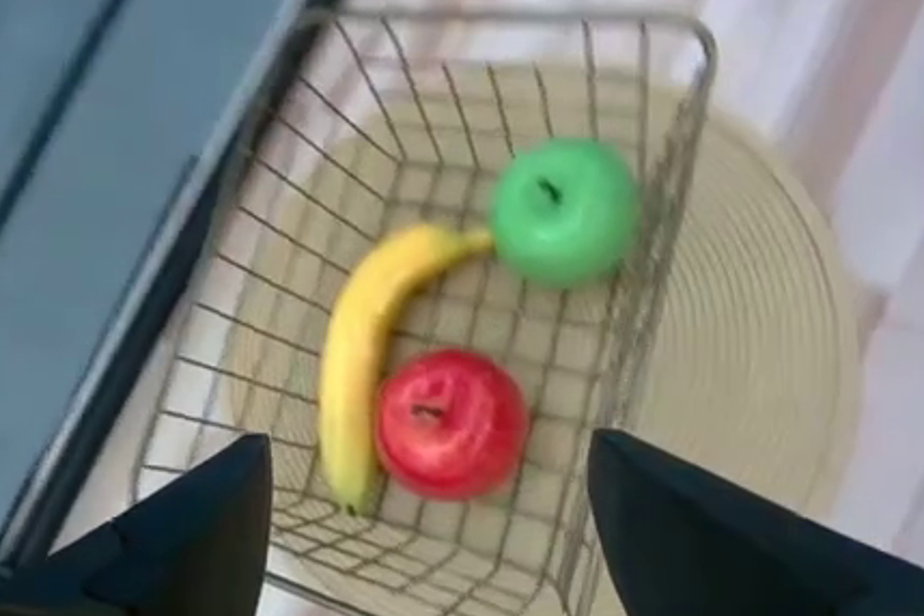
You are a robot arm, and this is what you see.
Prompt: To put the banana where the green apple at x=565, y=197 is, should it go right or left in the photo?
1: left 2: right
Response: 2

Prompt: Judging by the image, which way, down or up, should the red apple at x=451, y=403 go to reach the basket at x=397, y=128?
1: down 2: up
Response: 2

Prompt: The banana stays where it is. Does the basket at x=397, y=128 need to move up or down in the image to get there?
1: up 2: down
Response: 2

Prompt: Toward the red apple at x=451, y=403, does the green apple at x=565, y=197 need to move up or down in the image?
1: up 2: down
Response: 2

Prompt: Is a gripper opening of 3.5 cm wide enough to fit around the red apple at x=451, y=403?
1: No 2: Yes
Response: 1

